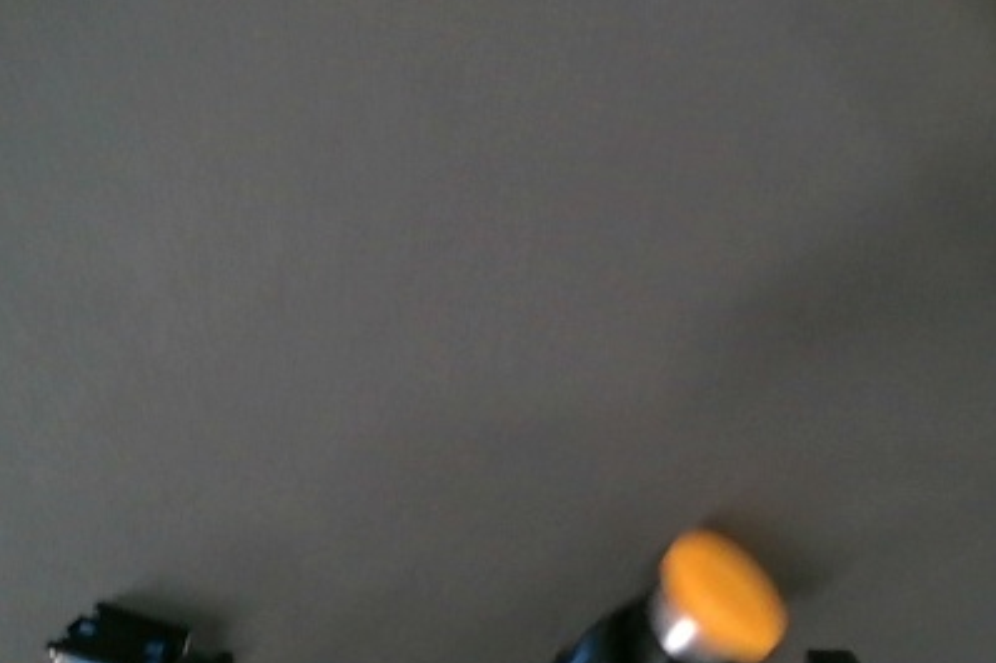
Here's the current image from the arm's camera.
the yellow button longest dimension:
3.9 centimetres.
